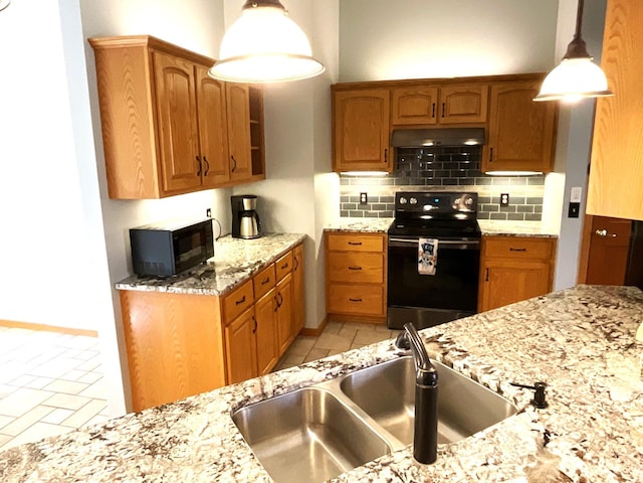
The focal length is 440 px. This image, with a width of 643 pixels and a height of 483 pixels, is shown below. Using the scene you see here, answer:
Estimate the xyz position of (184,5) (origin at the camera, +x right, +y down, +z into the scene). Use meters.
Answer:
(-0.93, -1.60, 3.00)

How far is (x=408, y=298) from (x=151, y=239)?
2350 millimetres

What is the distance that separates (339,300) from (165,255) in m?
2.07

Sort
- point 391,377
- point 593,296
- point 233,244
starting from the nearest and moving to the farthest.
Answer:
point 391,377 < point 593,296 < point 233,244

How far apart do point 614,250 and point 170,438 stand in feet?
13.6

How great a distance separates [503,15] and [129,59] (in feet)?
11.0

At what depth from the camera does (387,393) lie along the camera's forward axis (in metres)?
1.55

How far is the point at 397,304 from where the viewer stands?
401 centimetres

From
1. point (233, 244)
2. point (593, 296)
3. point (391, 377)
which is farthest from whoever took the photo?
point (233, 244)

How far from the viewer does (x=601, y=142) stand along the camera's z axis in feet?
4.75

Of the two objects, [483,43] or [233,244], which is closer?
[233,244]

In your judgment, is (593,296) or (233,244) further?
(233,244)

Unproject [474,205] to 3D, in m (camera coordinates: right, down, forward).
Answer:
(1.48, -0.34, 4.26)

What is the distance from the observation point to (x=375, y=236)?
396 cm

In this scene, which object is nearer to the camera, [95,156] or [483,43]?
[95,156]

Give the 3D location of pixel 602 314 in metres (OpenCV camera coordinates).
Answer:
(1.20, 0.31, 1.89)

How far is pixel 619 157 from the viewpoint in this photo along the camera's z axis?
4.58 ft

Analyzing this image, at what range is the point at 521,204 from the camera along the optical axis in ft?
13.8

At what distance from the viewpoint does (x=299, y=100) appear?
3574mm

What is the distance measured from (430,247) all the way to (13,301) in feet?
12.7

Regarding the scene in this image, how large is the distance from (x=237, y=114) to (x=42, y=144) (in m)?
1.75

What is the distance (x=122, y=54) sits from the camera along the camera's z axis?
2.19 meters

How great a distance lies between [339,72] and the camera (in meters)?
4.38
